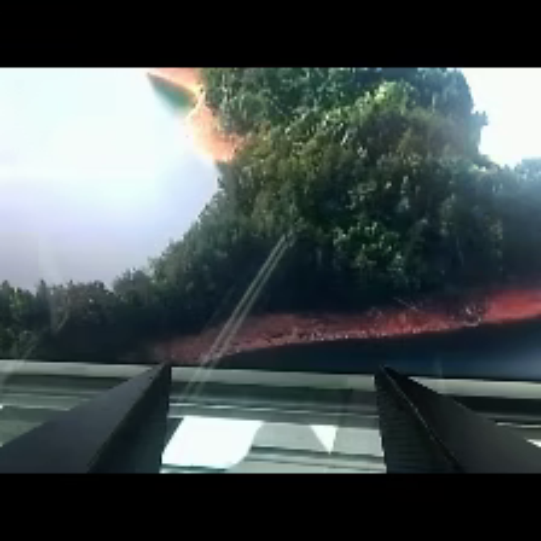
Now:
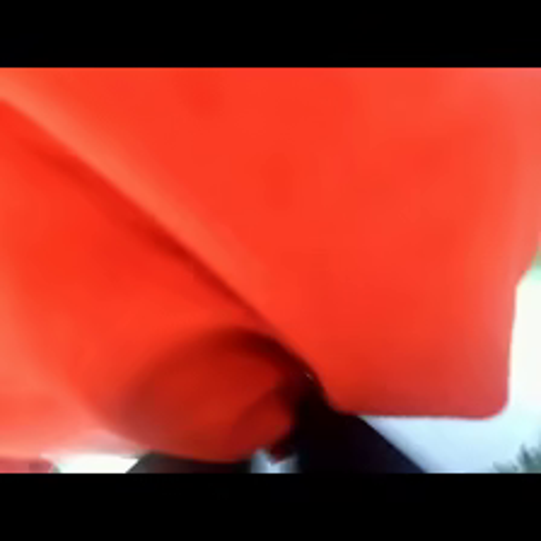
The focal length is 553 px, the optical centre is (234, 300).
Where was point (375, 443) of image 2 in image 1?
on the gripper
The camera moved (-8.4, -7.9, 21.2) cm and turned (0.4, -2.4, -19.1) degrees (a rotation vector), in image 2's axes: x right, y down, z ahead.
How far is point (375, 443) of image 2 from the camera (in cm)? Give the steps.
Match in image 1: it moves with the camera, so can't triangulate
Depth by eye: about 11.8 cm
